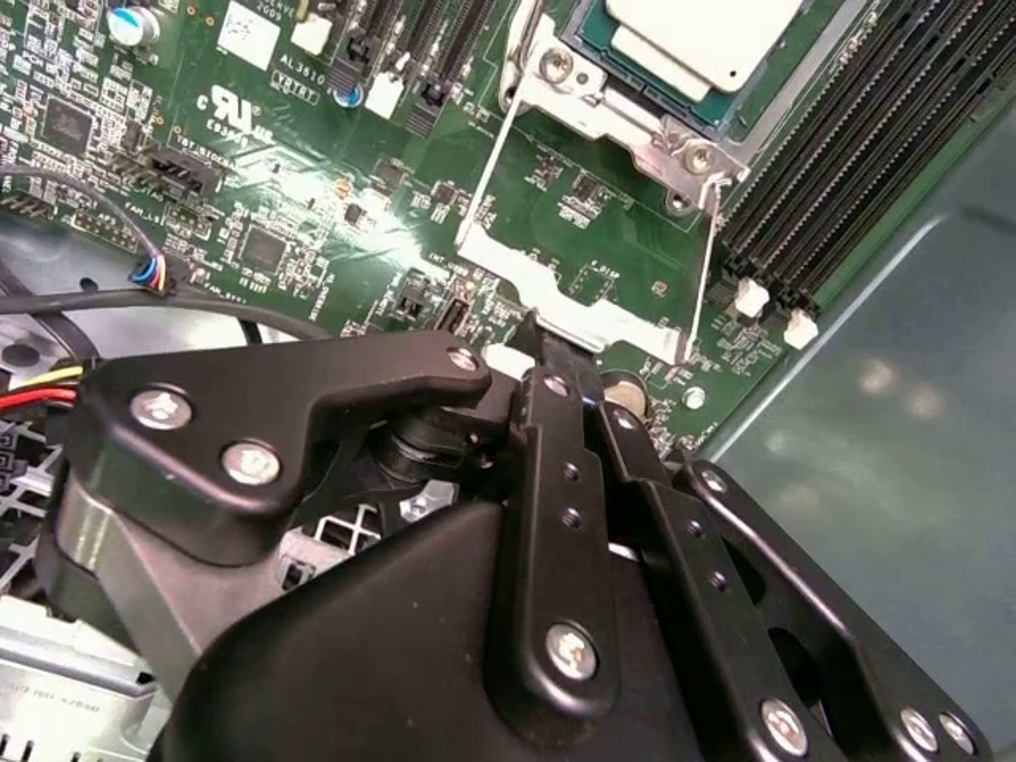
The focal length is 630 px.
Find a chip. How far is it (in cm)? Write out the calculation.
Pixel: (262, 253)
Edges: (245, 241), (282, 260)
Apparent size = sqrt((282 - 245)^2 + (260 - 241)^2) = 42 px
Real size: about 1.2 cm
Depth = focal length * real size / apparent size = 630 * 1.2 / 42 = 18.0 cm
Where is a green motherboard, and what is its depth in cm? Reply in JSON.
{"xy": [329, 221], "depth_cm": 18.4}
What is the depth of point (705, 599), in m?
0.082
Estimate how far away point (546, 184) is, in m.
0.180
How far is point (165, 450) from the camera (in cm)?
6.7
